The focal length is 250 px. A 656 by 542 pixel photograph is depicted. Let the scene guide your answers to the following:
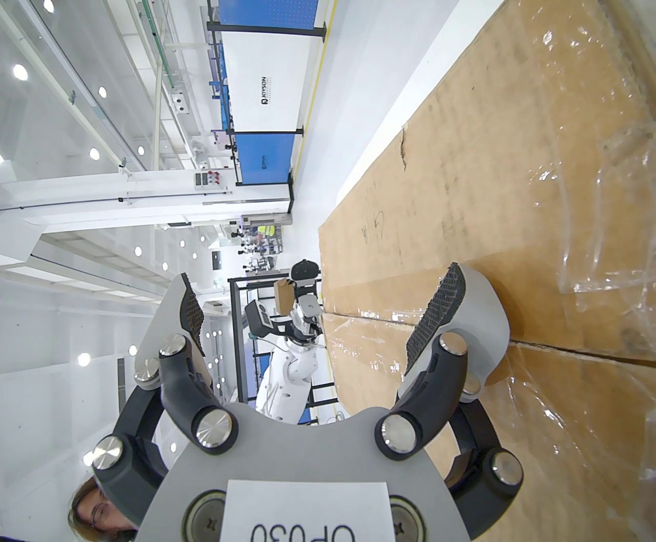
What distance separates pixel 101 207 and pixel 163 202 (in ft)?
2.496

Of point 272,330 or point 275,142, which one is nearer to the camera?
point 272,330

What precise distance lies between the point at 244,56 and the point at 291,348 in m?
3.144

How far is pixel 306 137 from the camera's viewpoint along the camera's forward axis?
11.093ft

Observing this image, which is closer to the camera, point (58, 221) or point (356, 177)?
point (356, 177)

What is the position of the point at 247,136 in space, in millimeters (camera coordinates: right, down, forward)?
(-993, -1785, 3467)

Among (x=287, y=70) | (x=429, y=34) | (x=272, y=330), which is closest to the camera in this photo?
(x=272, y=330)

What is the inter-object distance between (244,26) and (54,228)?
11.384ft

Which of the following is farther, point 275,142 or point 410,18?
point 275,142

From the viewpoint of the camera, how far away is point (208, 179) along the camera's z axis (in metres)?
3.396

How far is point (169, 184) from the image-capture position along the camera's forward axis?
10.670 feet

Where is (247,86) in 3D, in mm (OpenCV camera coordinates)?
(-810, -2054, 2796)

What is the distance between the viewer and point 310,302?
48.2 centimetres

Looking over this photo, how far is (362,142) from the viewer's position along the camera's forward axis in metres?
1.874

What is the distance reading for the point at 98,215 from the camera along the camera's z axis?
3.146m

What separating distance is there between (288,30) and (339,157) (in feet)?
4.506

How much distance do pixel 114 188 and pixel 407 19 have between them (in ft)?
12.044

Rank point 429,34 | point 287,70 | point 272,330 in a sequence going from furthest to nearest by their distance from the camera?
point 287,70 > point 429,34 > point 272,330

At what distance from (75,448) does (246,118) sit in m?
5.844

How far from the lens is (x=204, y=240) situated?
601.3 centimetres

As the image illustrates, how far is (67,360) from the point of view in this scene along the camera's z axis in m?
3.850

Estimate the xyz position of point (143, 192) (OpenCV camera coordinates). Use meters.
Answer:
(-2.309, -0.919, 3.202)

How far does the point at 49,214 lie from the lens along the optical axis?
2.948 m
